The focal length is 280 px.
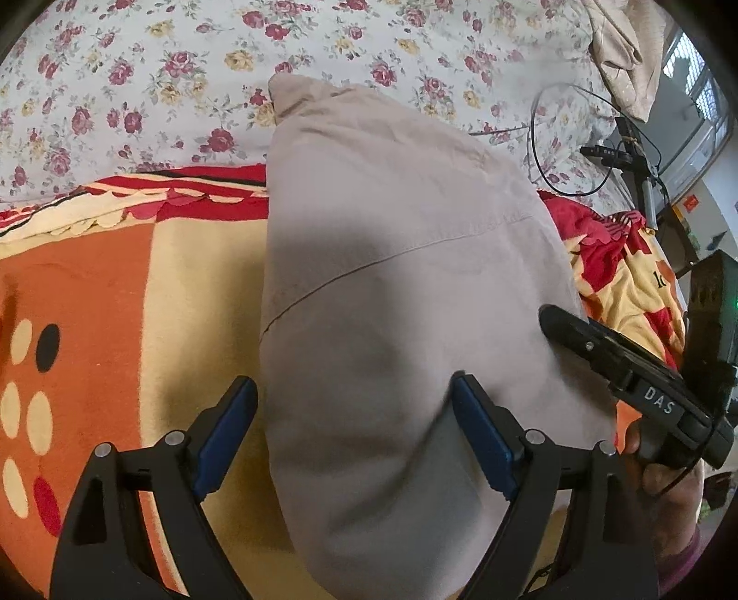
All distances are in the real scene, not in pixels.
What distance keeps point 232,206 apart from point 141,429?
177 millimetres

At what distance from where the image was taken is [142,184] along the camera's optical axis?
0.611 ft

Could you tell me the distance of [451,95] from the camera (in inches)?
9.60

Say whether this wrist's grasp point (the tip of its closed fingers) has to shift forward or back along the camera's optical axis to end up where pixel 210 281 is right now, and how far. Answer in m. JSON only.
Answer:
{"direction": "forward", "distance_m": 0.028}

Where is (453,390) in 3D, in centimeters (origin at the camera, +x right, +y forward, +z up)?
(4.0, 10.9, -3.6)

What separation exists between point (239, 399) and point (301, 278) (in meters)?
0.059

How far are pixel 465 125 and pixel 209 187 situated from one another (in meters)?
0.280

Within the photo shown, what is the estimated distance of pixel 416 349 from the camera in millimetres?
112

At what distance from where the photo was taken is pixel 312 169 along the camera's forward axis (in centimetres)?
15.7

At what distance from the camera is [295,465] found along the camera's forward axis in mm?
95

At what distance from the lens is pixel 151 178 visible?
191mm

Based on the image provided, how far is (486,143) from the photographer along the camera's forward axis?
0.941 feet

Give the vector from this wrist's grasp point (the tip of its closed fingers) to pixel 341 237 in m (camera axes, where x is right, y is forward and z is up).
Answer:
(-0.007, 0.003, 0.066)

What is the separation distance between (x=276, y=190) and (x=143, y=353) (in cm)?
12.1

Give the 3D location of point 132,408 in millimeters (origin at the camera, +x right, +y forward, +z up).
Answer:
(-113, 103, -53)

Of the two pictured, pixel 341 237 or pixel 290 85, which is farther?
pixel 290 85

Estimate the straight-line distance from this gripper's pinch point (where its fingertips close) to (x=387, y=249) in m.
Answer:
0.062

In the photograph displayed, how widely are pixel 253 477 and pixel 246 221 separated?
17.5 centimetres

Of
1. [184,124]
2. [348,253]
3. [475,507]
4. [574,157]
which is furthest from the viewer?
[574,157]

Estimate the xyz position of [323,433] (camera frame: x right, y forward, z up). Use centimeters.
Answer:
(-1.2, 9.7, -4.8)

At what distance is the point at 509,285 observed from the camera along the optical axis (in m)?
0.145

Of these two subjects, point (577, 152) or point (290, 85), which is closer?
point (290, 85)

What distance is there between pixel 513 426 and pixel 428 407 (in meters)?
0.036

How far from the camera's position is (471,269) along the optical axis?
13.9cm

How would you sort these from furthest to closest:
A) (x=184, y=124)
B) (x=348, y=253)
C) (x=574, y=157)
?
(x=574, y=157) → (x=184, y=124) → (x=348, y=253)

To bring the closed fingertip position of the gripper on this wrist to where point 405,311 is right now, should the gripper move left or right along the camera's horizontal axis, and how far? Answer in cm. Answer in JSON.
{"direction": "right", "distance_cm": 2.1}
